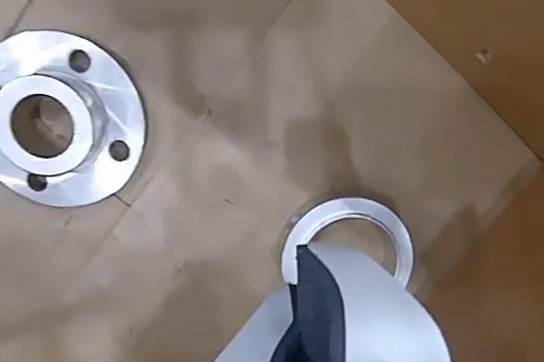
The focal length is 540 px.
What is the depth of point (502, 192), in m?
0.22
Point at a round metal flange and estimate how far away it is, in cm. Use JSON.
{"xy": [53, 106], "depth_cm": 17.9}
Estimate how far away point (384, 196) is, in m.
0.21
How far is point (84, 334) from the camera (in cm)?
21.1
